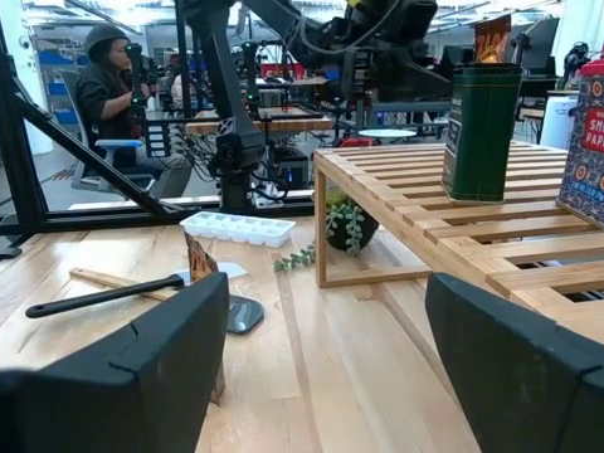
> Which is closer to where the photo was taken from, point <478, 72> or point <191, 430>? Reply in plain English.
I'd say point <191, 430>.
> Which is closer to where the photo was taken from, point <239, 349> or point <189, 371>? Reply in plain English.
I'd say point <189, 371>.
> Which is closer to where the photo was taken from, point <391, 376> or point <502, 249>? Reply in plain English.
I'd say point <502, 249>.
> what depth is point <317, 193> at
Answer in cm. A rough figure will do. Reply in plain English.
It's about 47 cm away.
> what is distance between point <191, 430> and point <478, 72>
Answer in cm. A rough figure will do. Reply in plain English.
Around 23 cm, point to point.
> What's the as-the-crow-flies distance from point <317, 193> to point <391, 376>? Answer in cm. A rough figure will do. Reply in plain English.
I'd say 21 cm.
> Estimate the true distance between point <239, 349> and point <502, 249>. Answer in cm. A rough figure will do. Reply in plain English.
About 27 cm, straight-line.
